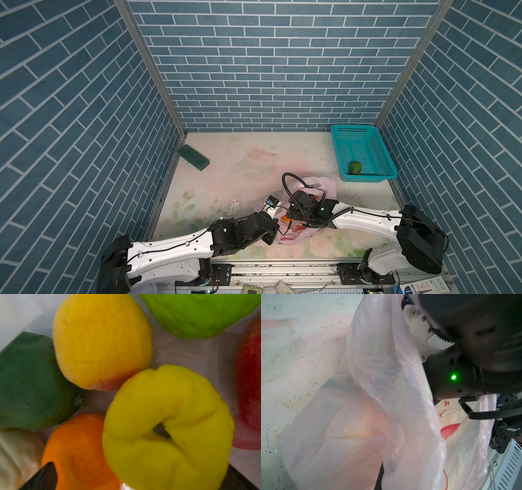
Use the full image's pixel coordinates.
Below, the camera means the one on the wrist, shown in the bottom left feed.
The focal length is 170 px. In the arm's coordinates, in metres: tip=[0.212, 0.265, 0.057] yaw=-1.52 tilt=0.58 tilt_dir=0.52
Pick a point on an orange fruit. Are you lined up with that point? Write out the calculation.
Orange fruit: pixel (77, 462)
Where the gripper would land: (131, 468)
Gap right in the image ≈ -0.033 m
Gap up in the image ≈ 0.000 m
Image right, in the arm's axes = (cos(yaw), sin(yaw)) = (cos(-1.52), sin(-1.52)) = (0.051, -0.999)
Image up, in the arm's axes = (-sin(yaw), cos(yaw)) = (0.999, 0.051)
Move = gap right × image right + gap up × image up = -0.033 × (0.051, -0.999) + 0.000 × (0.999, 0.051) = (-0.002, 0.033) m
New position = tip + move = (0.212, 0.265) + (-0.002, 0.033) = (0.210, 0.298) m
Distance to move = √((-0.002)² + 0.033²) = 0.033 m
Lined up (within 0.02 m)? 0.033 ≥ 0.02, so no
